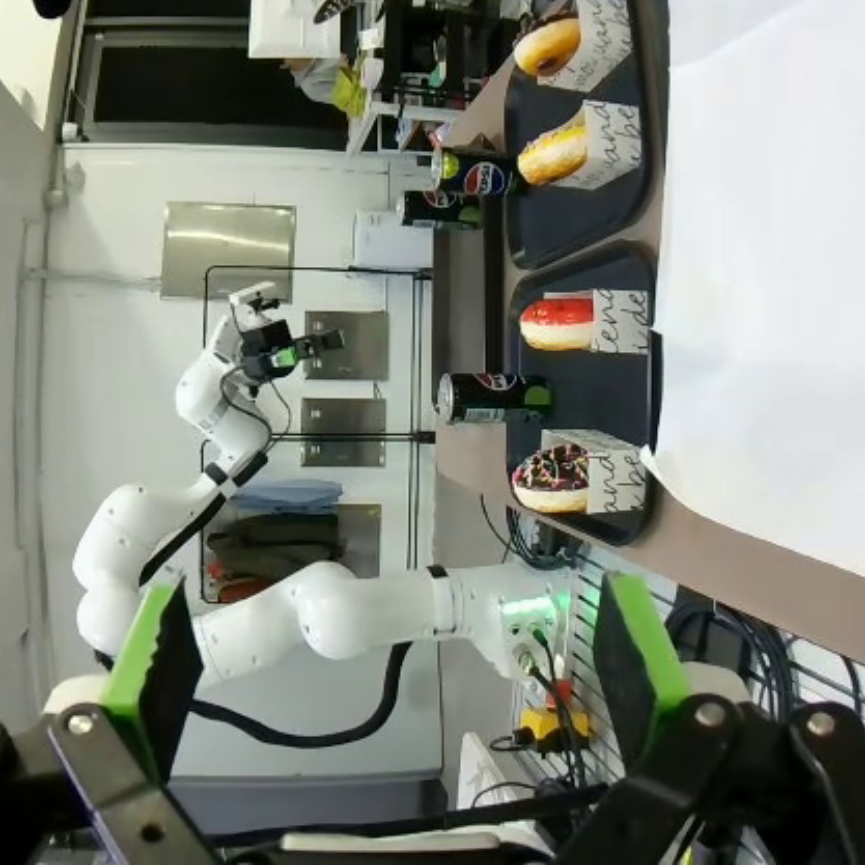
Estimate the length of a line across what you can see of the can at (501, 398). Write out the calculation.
Actual size ≈ 12.3 cm
Edges: (438, 398), (550, 398)
Size in pixels = 550 − 438 = 112 px
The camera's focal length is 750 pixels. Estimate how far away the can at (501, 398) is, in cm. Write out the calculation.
Distance = focal length × actual size / size in pixels = 750 × 12.3 / 112 = 82.4 cm
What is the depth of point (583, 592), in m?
1.02
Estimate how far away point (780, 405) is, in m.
0.40
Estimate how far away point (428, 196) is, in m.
1.01
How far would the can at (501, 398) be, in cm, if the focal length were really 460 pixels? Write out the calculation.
Distance = focal length × actual size / size in pixels = 460 × 12.3 / 112 = 50.5 cm
